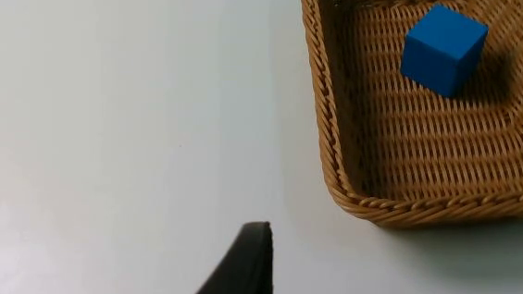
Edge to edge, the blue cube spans seven centimetres.
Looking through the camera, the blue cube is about forty-seven centimetres away.
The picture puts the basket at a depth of forty-seven centimetres.
